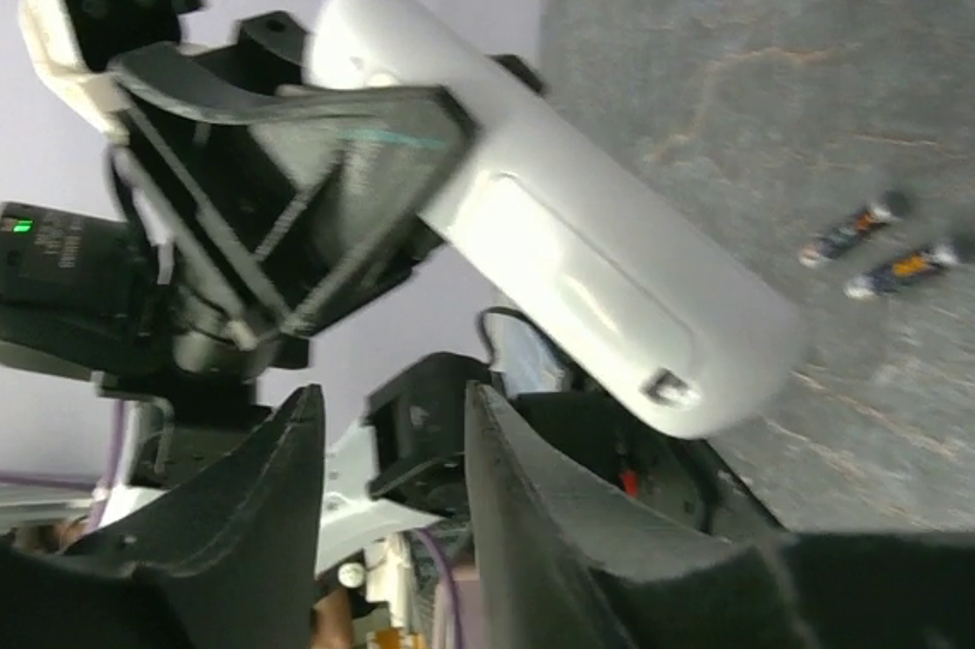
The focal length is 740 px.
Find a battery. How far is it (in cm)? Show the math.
Position in the image: (886, 209)
Opposite edges: (801, 262), (905, 197)
Span in the image = sqrt((905 - 801)^2 + (262 - 197)^2) = 123 px
Real span ≈ 4.2 cm
Distance from the camera = focal length * real span / span in the image = 740 * 4.2 / 123 = 25.3 cm
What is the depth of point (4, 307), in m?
0.269
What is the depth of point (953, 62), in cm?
21.8
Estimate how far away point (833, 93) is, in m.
0.267
